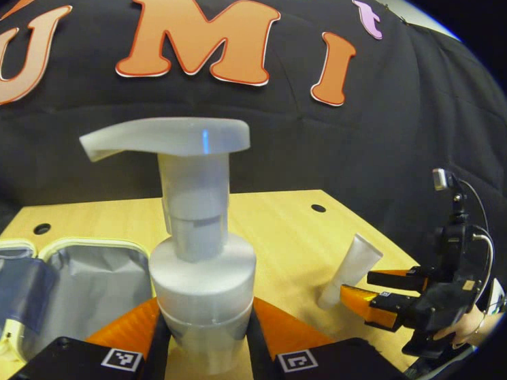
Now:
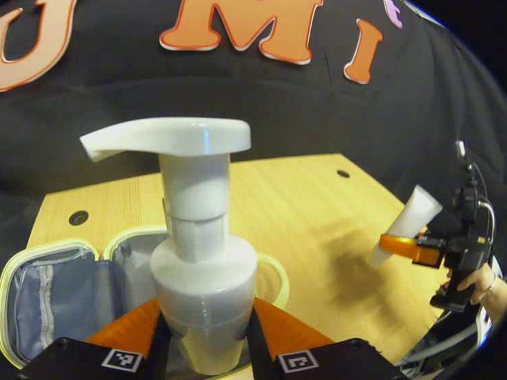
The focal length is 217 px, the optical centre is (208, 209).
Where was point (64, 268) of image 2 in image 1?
[12, 263]
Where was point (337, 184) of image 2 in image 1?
[310, 218]
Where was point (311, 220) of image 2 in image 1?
[265, 248]
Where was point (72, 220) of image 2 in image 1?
[36, 230]
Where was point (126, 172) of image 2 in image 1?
[95, 194]
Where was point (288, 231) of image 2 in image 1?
hidden
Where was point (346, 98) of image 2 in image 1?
[315, 122]
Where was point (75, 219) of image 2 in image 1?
[39, 230]
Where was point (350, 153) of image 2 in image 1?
[328, 186]
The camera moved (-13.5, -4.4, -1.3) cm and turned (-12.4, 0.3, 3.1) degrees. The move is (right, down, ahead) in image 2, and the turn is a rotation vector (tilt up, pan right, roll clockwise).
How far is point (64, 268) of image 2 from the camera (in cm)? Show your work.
Match in image 1: (12, 263)
Lens distortion: too large to triangulate
Estimated depth ≈ 33.8 cm
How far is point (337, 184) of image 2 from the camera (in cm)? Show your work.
Match in image 1: (310, 218)
Lens distortion: too large to triangulate
Estimated depth ≈ 68.2 cm
